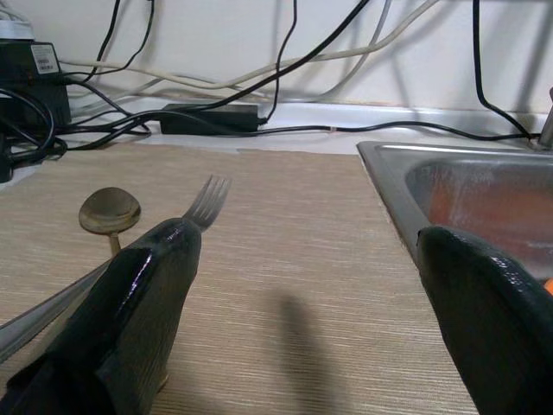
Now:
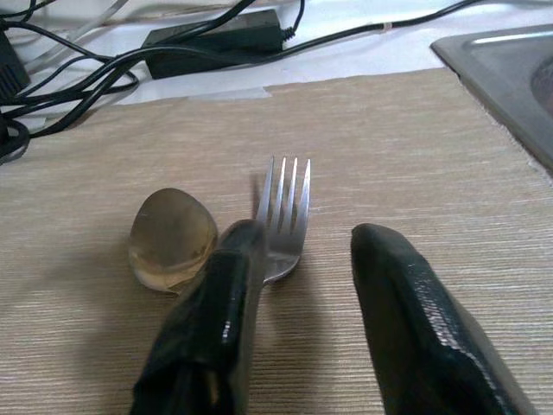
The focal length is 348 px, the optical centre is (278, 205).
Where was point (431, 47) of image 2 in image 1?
[357, 145]
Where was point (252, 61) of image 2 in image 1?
[235, 134]
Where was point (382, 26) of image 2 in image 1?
[329, 128]
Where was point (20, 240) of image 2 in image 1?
[50, 198]
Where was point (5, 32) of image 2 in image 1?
[67, 86]
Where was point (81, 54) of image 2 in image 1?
[115, 109]
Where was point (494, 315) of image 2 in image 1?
[319, 255]
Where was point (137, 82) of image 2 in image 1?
[150, 133]
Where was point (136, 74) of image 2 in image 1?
[150, 129]
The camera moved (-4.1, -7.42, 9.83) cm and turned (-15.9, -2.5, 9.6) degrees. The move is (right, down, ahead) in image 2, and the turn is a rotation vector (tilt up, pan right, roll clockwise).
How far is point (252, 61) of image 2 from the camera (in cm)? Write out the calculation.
Same point in image 1: (235, 134)
Lens distortion: small
Corrected for the turn = (235, 134) rotated by (15.9, 2.5, -9.6) degrees = (226, 34)
Disparity in y = 34 - 61 = -27 px
Pixels from centre = 34 - 205 = -171 px
Depth = (focal length * move down - pixels from centre * move ahead) / disparity = (348 * (-7.42) - (-171) * 9.83) / (-27) = (-2582.16 - (-1680.93)) / (-27) = -901.23 / (-27) = 33.4 cm
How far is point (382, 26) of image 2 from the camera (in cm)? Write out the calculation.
Same point in image 1: (329, 128)
Lens distortion: small
Corrected for the turn = (329, 128) rotated by (15.9, 2.5, -9.6) degrees = (327, 6)
Disparity in x = 327 - 382 = -55 px
Pixels from centre = 327 - 278 = 49 px
Depth = (focal length * move right - pixels from centre * move ahead) / disparity = (348 * (-4.1) - 49 * 9.83) / (-55) = (-1426.8 - 481.67) / (-55) = -1908.47 / (-55) = 34.7 cm
